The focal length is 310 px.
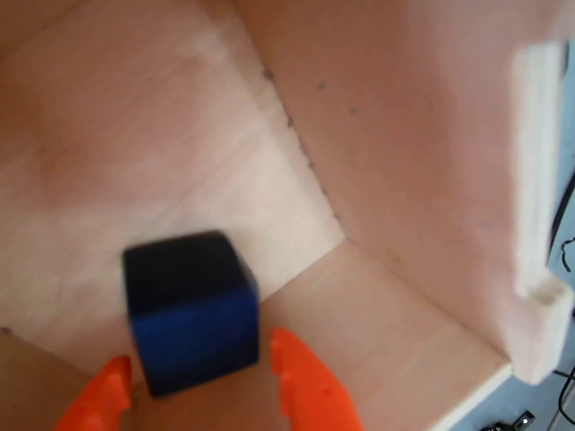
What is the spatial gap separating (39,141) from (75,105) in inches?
0.76

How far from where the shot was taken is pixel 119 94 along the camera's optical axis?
4.74 inches

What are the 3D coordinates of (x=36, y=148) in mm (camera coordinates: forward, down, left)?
(117, -27, 94)

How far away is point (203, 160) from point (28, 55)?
0.229 feet

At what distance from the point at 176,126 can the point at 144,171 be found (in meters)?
0.02

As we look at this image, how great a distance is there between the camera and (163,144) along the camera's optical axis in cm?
13.2

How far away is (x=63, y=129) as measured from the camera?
11.8 cm

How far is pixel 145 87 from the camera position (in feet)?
0.40

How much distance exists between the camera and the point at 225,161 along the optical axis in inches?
5.67

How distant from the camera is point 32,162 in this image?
0.12 meters

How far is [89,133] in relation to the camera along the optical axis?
0.12 metres

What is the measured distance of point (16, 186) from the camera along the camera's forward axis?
0.391 ft

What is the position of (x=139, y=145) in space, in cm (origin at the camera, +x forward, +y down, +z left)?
(12.9, -3.1, 6.0)

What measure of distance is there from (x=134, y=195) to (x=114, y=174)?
0.01 meters

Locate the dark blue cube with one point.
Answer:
(189, 304)
